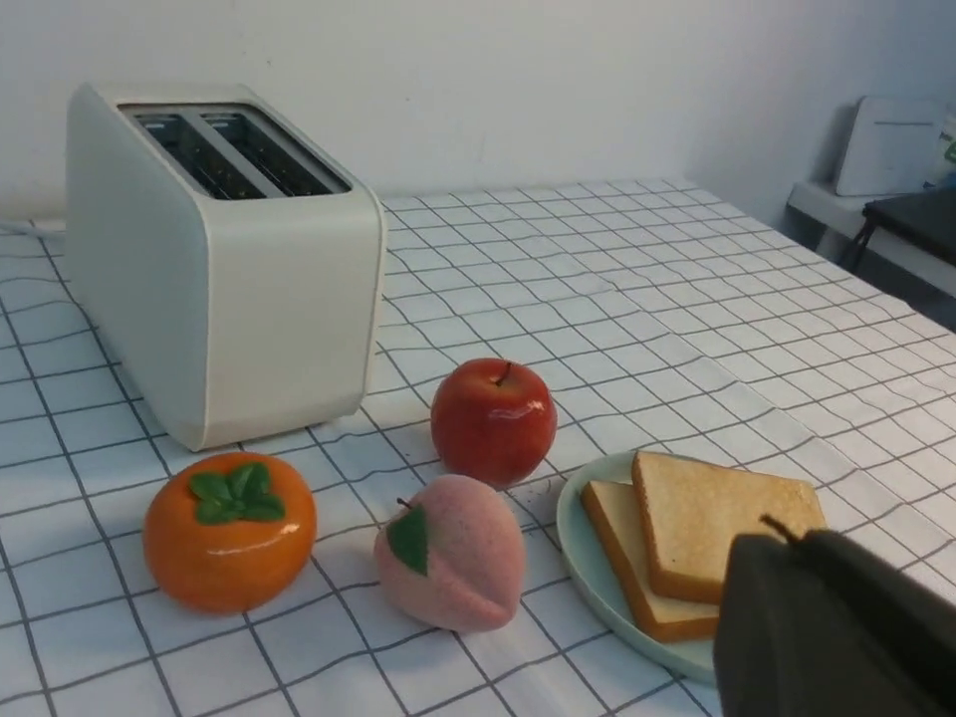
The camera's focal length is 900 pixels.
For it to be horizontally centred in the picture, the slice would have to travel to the left.
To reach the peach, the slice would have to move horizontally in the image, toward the left.
